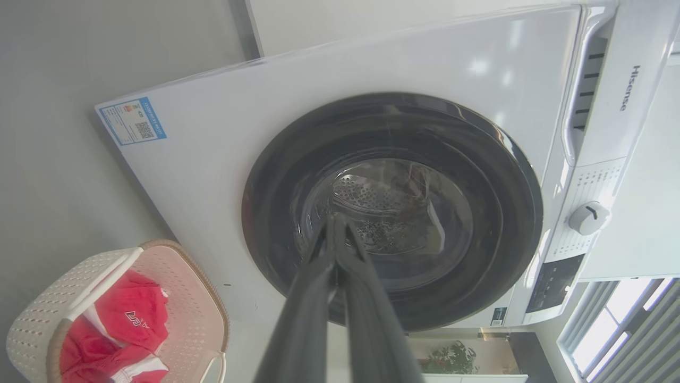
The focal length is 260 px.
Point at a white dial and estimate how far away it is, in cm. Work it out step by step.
Pixel: (588, 217)
Opposite edges: (577, 231), (599, 203)
Apparent size = sqrt((599 - 577)^2 + (231 - 203)^2) = 36 px
True size: about 5.8 cm
Depth = focal length * true size / apparent size = 260 * 5.8 / 36 = 41.9 cm
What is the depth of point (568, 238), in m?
0.461
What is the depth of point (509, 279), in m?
0.437
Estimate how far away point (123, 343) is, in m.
0.386
